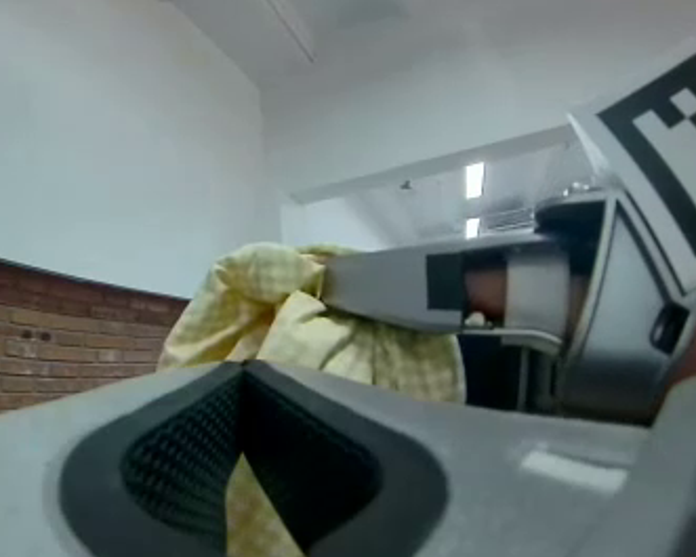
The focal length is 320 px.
Q: By how much does the camera's distance to pixel (335, 211) exceed its distance to pixel (51, 76)? Reply in plain English.
A: That's about 288.2 cm.
Q: distance camera pixel (120, 204)
Reply in plain English.
A: Its depth is about 100.6 cm.
Q: Which lies at a shorter distance from the camera: pixel (36, 64) or pixel (348, 354)? Reply in plain English.
A: Pixel (348, 354) is in front.
Q: what is distance of pixel (364, 49) to the camera
Reply in plain English.
A: It's 187.0 cm away.
